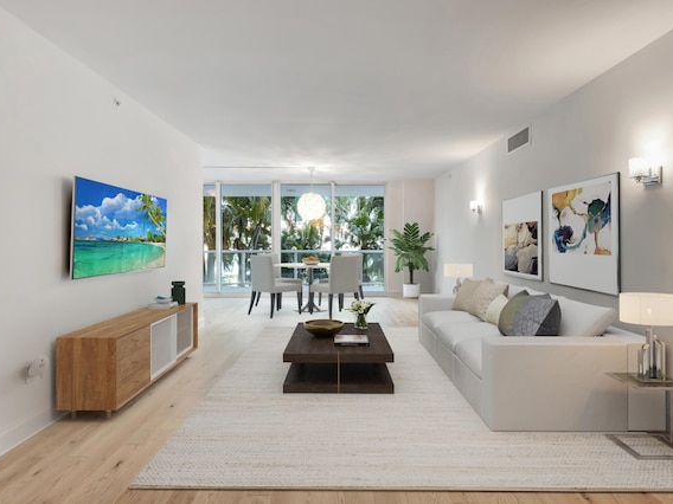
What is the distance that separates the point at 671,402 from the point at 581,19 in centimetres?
236

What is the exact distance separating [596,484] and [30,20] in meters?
4.13

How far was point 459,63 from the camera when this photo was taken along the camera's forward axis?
11.0 feet

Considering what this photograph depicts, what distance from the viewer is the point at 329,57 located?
329cm

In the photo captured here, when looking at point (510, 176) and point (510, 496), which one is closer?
point (510, 496)

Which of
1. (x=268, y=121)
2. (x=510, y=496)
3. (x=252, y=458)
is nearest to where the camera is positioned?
(x=510, y=496)

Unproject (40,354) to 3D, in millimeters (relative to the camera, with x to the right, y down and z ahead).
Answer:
(-1950, 676, 3055)

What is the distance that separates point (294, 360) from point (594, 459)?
7.07 ft

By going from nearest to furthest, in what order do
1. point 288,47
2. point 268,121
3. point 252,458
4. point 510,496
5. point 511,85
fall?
point 510,496
point 252,458
point 288,47
point 511,85
point 268,121

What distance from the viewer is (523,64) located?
338cm

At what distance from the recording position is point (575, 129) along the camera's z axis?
3971 mm

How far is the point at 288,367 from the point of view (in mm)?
4422

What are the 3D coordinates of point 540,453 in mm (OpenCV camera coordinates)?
(1177, 1163, 2596)

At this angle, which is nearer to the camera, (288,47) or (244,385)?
(288,47)

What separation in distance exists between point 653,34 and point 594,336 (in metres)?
2.00

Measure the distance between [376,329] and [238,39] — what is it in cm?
295

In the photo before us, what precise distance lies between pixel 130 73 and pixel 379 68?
1968 millimetres

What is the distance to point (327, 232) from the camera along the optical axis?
399 inches

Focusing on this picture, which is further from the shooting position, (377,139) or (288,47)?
(377,139)

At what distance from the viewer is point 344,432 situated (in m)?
2.92

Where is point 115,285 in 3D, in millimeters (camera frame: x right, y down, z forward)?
(-1925, 294, 4020)

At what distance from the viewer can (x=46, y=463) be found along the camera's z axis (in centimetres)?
259

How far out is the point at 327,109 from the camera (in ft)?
15.0
